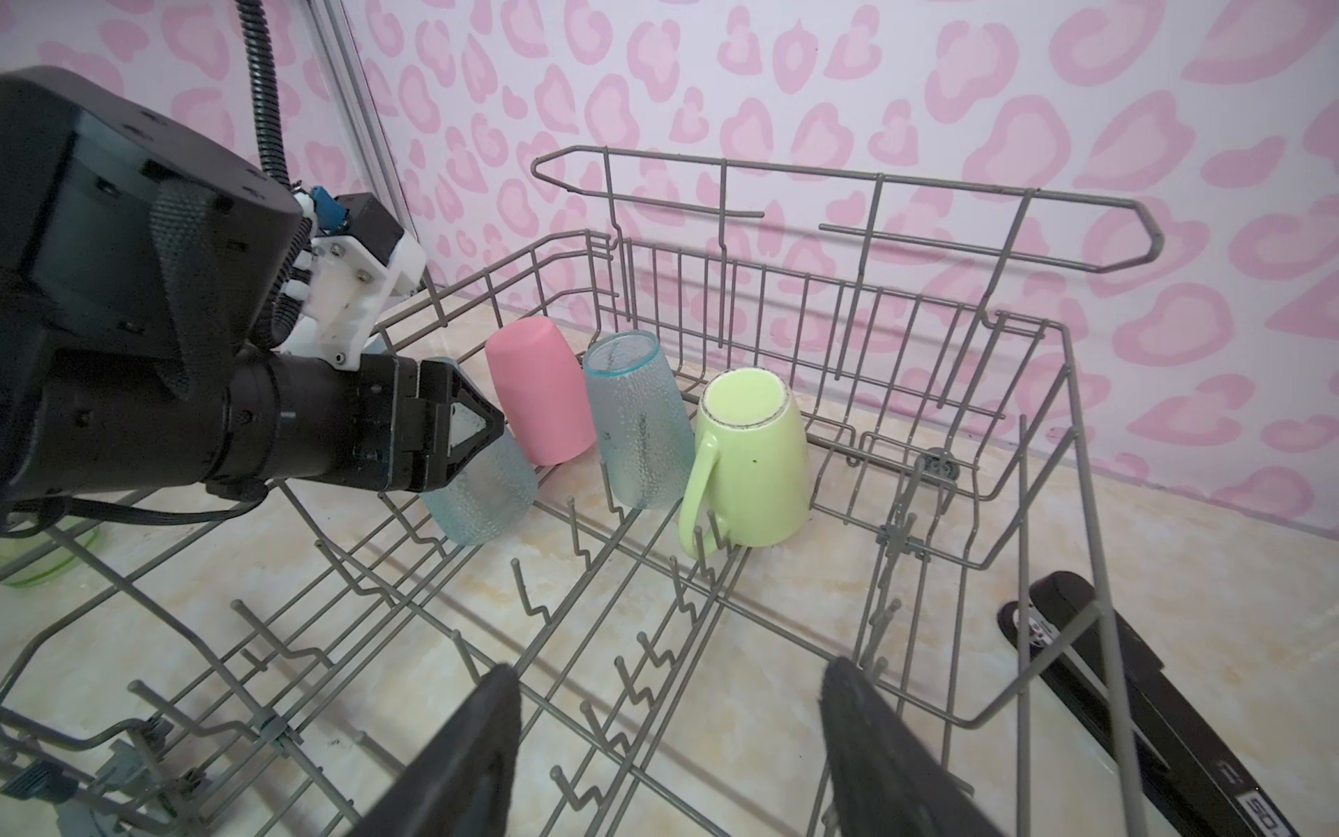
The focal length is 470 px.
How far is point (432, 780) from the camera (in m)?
0.07
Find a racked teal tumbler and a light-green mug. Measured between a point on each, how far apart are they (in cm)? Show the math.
Racked teal tumbler: pixel (637, 420), depth ≈ 34.7 cm
Light-green mug: pixel (754, 464), depth ≈ 29.9 cm
Difference across the image ≈ 8.2 cm
Depth difference = 34.7 - 29.9 = 4.8 cm
Straight-line distance = sqrt(difference across the image^2 + depth difference^2) = sqrt(8.2^2 + 4.8^2) = 9.5 cm
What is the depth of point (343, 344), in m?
0.24
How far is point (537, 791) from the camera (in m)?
0.28
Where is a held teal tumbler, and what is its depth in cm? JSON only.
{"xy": [482, 492], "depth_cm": 34.5}
